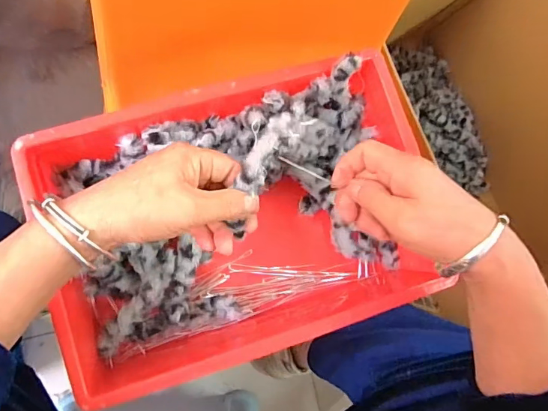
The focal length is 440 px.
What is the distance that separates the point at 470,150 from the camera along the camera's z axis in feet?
2.832

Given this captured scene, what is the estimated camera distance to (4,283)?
0.259 metres

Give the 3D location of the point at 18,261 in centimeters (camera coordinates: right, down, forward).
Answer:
(-16.2, 3.5, 26.5)

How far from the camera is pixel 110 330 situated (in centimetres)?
42.0

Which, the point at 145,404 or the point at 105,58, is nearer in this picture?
the point at 105,58

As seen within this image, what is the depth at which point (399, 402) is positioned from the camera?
1.468 feet

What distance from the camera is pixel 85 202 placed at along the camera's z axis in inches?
11.30

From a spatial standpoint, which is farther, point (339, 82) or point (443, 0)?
point (443, 0)

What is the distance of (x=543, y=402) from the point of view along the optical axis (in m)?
0.345

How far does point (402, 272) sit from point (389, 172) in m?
0.194

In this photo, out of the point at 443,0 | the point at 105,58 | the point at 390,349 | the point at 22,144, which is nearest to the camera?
the point at 22,144

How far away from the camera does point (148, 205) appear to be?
290 mm

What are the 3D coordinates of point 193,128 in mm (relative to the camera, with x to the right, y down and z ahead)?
(-82, -77, 433)

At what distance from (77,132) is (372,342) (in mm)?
414

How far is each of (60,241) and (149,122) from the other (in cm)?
18.4

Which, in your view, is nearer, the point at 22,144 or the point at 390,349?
the point at 22,144

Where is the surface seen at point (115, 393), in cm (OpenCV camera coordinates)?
(-13.6, 16.0, 36.9)

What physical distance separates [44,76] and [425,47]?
71.6 cm

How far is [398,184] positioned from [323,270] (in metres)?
0.183

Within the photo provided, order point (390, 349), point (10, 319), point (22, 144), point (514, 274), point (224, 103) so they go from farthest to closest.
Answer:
point (390, 349) → point (224, 103) → point (22, 144) → point (514, 274) → point (10, 319)

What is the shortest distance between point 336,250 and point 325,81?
0.184 metres

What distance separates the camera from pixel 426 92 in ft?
2.847

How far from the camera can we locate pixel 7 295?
26.1 centimetres
